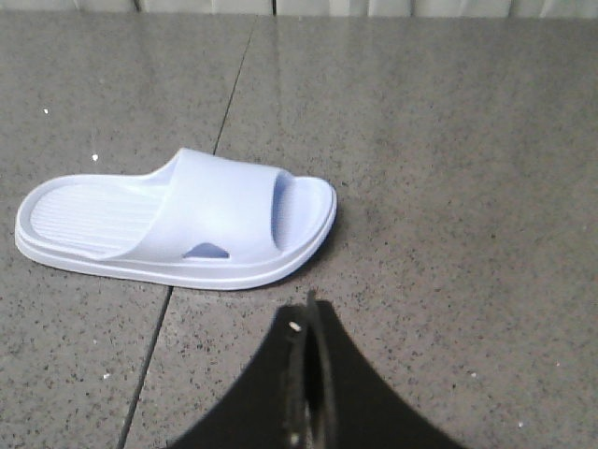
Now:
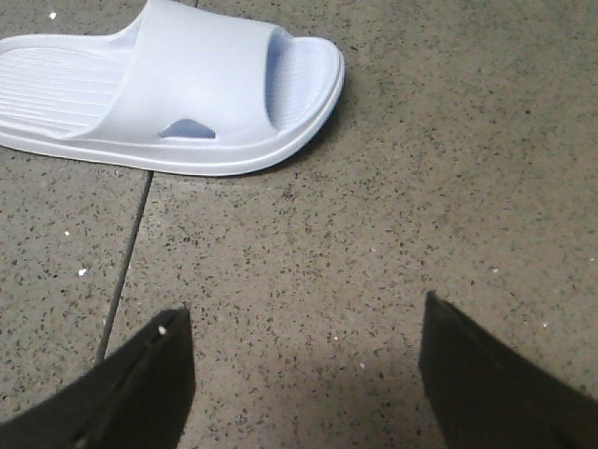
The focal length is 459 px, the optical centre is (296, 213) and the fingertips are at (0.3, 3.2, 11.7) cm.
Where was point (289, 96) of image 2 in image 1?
[291, 223]
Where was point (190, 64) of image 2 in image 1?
[212, 199]
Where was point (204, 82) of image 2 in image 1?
[222, 213]
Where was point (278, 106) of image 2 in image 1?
[282, 231]
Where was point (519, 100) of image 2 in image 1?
[485, 226]
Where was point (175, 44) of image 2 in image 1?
[200, 184]
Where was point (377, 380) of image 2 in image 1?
out of view
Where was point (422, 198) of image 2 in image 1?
[406, 310]
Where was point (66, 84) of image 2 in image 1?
[106, 214]
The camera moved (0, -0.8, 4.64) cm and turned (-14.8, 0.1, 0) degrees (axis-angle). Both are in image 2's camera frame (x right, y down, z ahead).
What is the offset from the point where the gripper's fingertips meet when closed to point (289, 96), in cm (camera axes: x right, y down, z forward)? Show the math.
In image 1: (291, 223)
Lens distortion: small
Corrected for the turn = (291, 223) rotated by (14.8, -0.1, 0) degrees = (290, 102)
Disparity in y = 102 − 96 = 6 px, too small to triangulate
Depth ≈ 28.4 cm
Right of the camera = (x − centre x) × depth ÷ focal length = (289 − 296) × 28.4 ÷ 459 = -0.4 cm
Down from the camera = (y − centre y) × depth ÷ focal length = (96 − 213) × 28.4 ÷ 459 = -7.2 cm
Offset = (right, down, depth) − fingertips = (-0.4, -7.2, 28.4) − (0.3, 3.2, 11.7) = (-0.7, -10.4, 16.7) cm
Would the fingertips close on that exact spot? no
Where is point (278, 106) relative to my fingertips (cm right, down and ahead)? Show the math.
In image 1: (282, 231)
Lens distortion: small
Corrected for the turn = (282, 231) rotated by (14.8, -0.1, 0) degrees = (281, 111)
Disparity in y = 111 − 106 = 5 px, too small to triangulate
Depth ≈ 27.7 cm
Right of the camera = (x − centre x) × depth ÷ focal length = (278 − 296) × 27.7 ÷ 459 = -1.1 cm
Down from the camera = (y − centre y) × depth ÷ focal length = (106 − 213) × 27.7 ÷ 459 = -6.5 cm
Offset = (right, down, depth) − fingertips = (-1.1, -6.5, 27.7) − (0.3, 3.2, 11.7) = (-1.4, -9.7, 16.0) cm
Would the fingertips close on that exact spot? no
